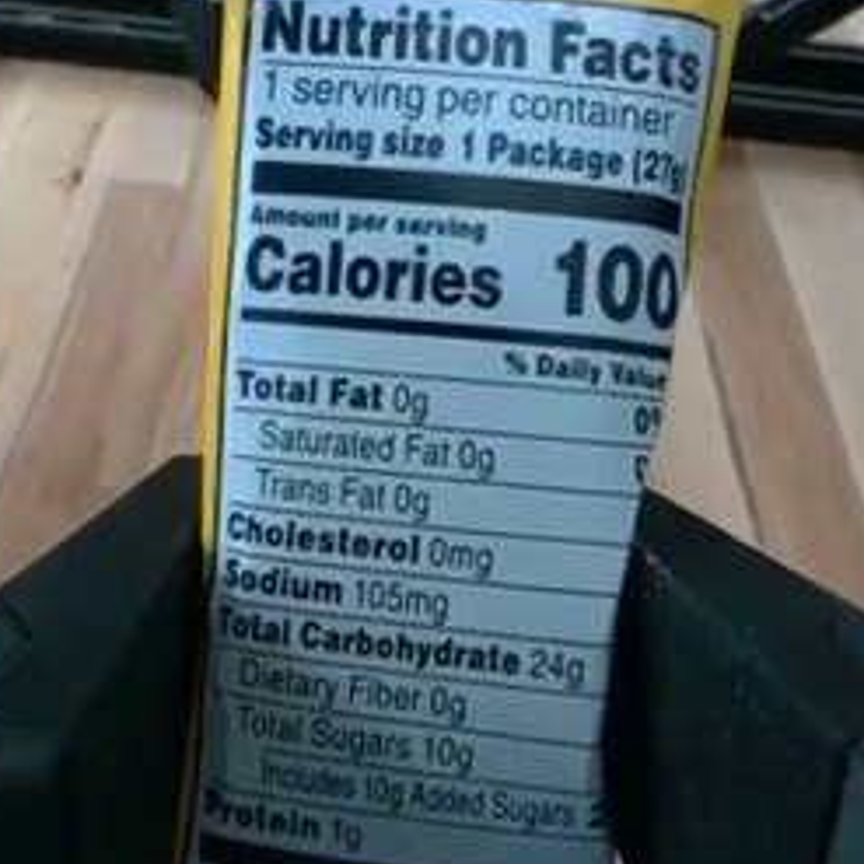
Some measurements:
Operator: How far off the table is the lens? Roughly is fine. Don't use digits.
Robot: Three hundred nine millimetres
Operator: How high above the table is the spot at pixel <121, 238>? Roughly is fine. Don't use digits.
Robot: Zero millimetres
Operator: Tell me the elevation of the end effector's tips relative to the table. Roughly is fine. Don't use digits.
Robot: Two hundred twenty millimetres
